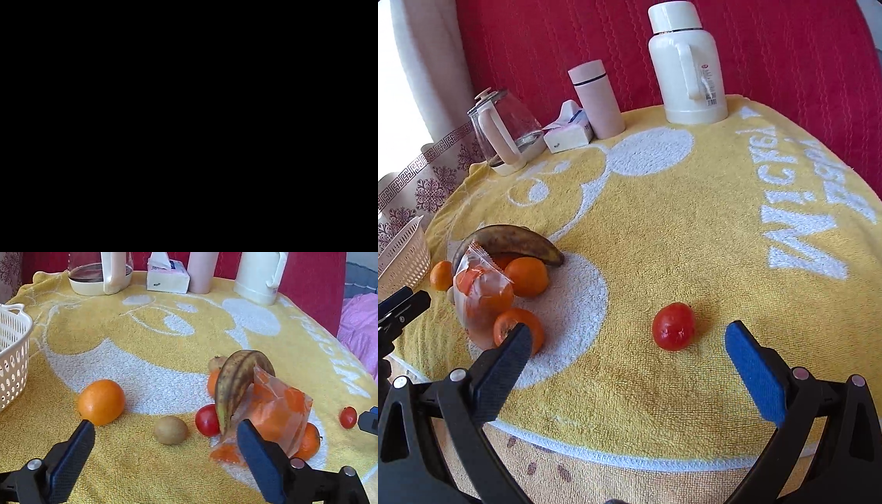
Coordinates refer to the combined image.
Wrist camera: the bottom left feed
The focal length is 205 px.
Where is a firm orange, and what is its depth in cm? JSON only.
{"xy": [101, 401], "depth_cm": 16.1}
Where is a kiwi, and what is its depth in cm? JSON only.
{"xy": [170, 430], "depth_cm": 15.6}
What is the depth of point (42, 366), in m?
0.217
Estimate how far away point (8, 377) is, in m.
0.134
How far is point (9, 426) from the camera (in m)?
0.148
